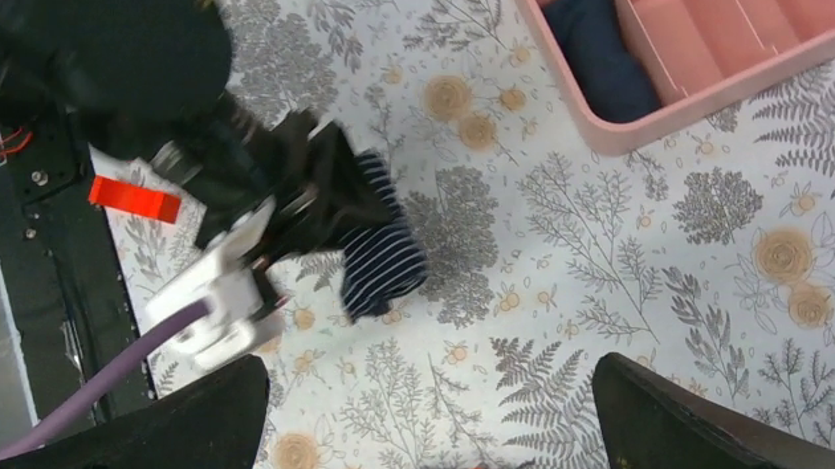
### Along the gripper's forward direction, how far do the fingertips have left to the navy roll at (594, 45)? (in mm)
about 310 mm

### Sideways, where's the navy roll at (594, 45) compared to the fingertips? (in mm)
right 113 mm

